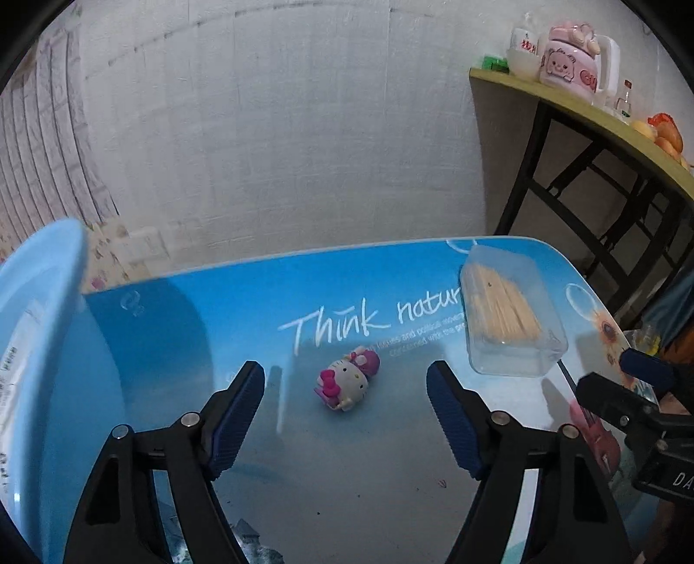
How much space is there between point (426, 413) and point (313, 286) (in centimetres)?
11.3

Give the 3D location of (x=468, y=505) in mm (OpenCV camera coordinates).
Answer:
(60, 104, 90)

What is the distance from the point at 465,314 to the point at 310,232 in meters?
0.578

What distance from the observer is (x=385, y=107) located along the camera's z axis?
18.59 inches

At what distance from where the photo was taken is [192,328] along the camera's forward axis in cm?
15.9

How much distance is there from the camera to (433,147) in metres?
0.556

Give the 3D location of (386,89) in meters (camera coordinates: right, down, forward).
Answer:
(0.084, -0.432, 0.439)

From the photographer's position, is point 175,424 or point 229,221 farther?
point 229,221

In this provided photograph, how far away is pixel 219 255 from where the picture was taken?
0.687 metres

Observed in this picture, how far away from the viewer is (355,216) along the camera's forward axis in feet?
2.231

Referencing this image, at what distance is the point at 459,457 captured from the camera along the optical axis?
0.229 feet

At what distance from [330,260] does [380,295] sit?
52mm

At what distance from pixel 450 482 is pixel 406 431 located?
0.037 metres

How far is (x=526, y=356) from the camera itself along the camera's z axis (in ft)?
0.491

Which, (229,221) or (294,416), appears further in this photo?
(229,221)

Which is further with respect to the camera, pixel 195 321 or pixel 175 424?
pixel 195 321

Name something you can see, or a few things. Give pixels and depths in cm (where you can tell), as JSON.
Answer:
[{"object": "light-blue basin", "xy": [30, 330]}, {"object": "printed blue table", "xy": [217, 313], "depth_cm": 16.9}, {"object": "small pink-and-white cat toy", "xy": [345, 385], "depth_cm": 12.0}]

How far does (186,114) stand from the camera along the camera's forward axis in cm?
38.9
